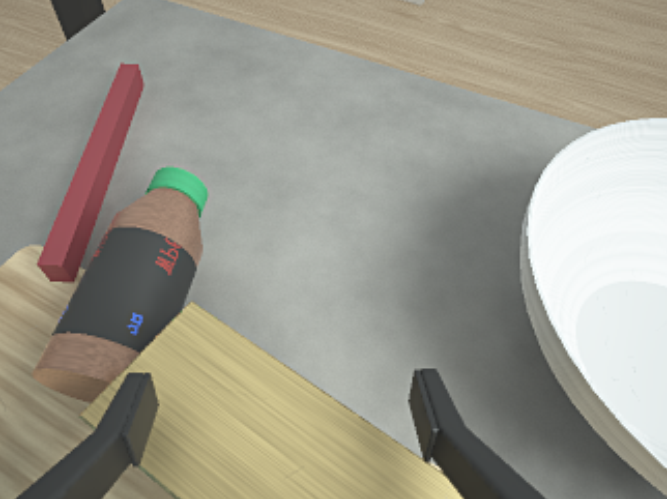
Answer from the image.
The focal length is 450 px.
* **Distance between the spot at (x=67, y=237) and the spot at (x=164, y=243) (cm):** 6.7cm
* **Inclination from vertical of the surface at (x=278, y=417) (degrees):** 90 degrees
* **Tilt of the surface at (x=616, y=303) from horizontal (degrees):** 0 degrees
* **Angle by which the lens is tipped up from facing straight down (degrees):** 37 degrees
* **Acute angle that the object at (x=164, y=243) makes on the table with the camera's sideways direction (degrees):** 82 degrees
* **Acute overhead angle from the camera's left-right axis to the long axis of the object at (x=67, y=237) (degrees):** 90 degrees
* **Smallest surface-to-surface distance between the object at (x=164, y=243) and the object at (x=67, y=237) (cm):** 2.1cm
